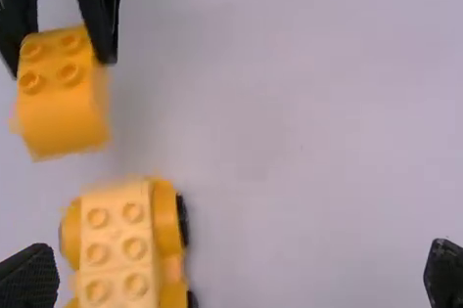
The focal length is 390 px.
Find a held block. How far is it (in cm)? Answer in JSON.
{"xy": [68, 93], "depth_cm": 15.2}
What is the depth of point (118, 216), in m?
0.177
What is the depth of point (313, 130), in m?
0.244
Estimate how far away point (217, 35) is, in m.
0.280
